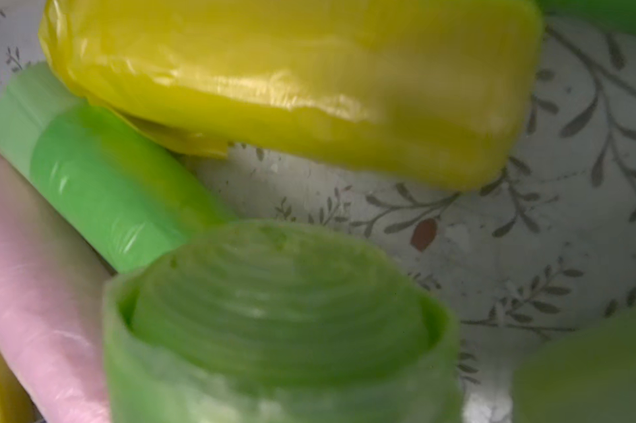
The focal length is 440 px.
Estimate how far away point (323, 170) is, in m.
0.164
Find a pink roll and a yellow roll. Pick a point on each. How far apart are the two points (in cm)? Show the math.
Pink roll: at (30, 273), depth: about 16.6 cm
Yellow roll: at (359, 70), depth: about 11.4 cm
Gap across the image: about 12.3 cm
Depth gap = 16.6 - 11.4 = 5.2 cm
Distance = sqrt(gap across the image^2 + depth gap^2) = sqrt(12.3^2 + 5.2^2) = 13.4 cm
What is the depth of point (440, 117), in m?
0.109
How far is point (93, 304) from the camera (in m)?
0.165
